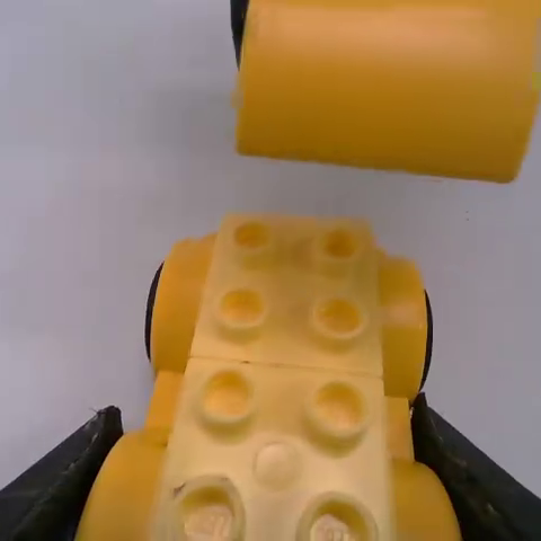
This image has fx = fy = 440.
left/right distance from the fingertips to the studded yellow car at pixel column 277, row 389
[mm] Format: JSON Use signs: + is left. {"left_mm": -3}
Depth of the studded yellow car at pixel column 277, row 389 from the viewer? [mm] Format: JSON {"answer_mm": 66}
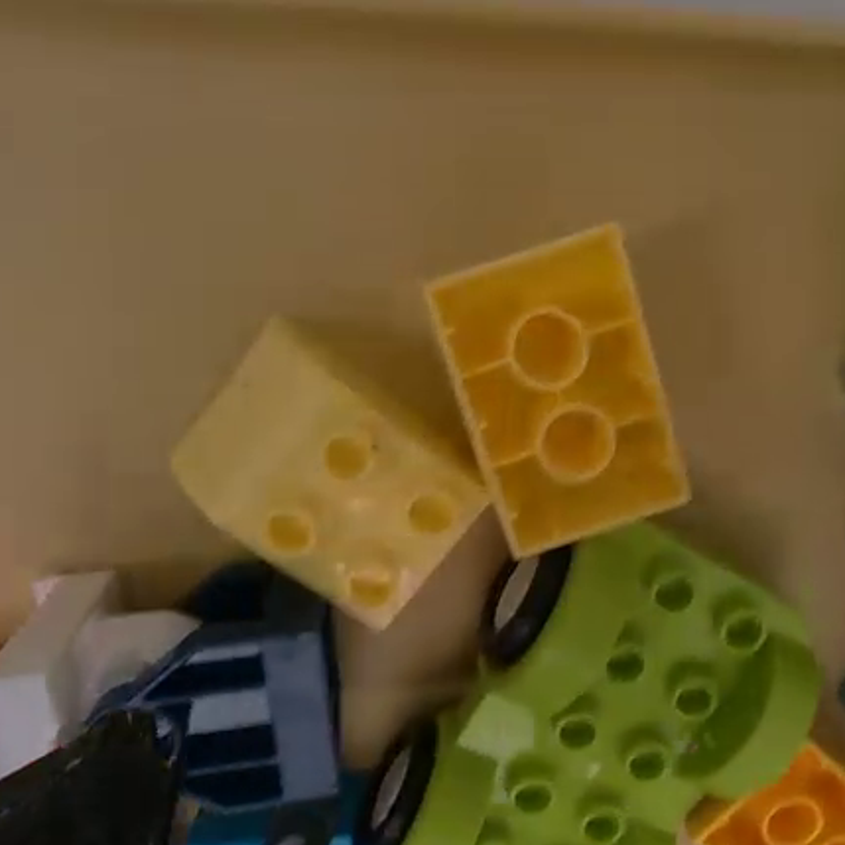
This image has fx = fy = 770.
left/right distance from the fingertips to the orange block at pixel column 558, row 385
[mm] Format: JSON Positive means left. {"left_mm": -3}
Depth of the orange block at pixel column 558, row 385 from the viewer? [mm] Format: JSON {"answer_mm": 129}
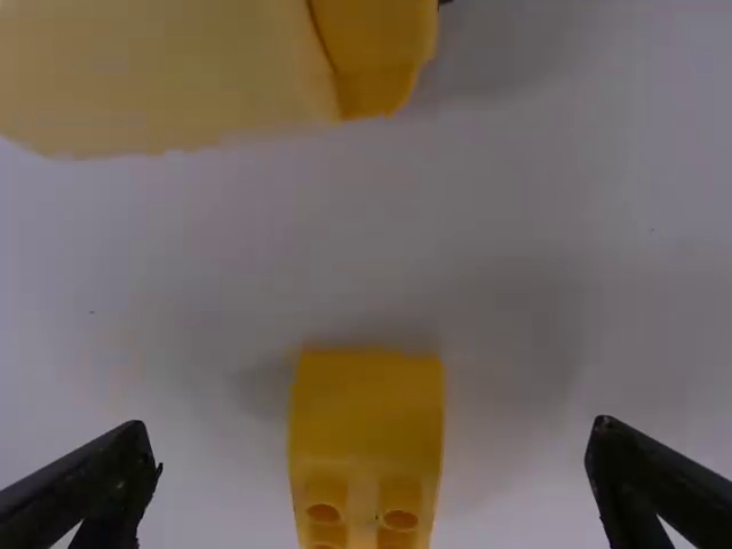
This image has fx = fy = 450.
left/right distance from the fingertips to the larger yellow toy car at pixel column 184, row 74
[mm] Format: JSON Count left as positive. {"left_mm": 18}
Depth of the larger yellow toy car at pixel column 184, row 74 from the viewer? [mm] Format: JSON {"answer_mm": 42}
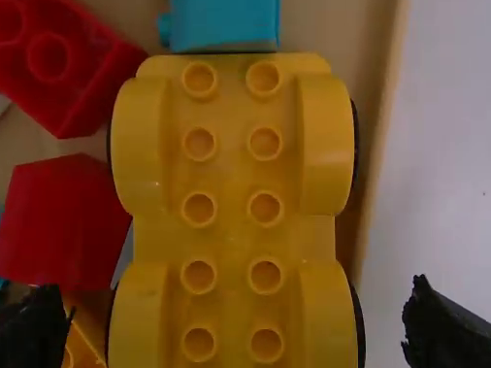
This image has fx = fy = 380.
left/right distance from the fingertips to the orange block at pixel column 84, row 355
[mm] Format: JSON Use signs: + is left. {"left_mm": 44}
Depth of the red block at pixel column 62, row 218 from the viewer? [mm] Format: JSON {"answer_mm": 97}
